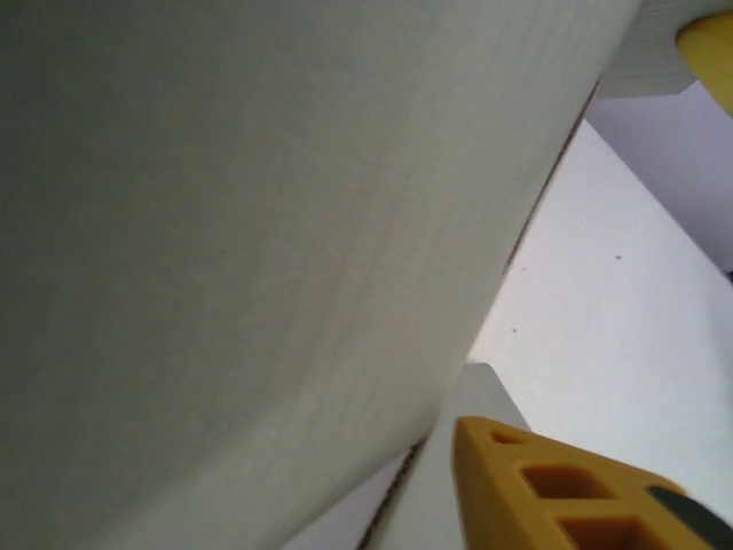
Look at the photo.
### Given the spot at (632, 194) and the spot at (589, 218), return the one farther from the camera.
The spot at (632, 194) lies farther out.

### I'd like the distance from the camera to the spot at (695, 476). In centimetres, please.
About 31.4 centimeters.

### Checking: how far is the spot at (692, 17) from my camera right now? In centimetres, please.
Roughly 10.7 centimeters from the viewpoint.

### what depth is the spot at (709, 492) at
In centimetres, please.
That's 31.3 centimeters.

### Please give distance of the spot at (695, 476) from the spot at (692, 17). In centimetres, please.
About 32.9 centimeters apart.

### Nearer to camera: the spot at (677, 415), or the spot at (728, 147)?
The spot at (677, 415) is the nearer one.

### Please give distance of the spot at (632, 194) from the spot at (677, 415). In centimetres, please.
Roughly 29.3 centimeters in a straight line.

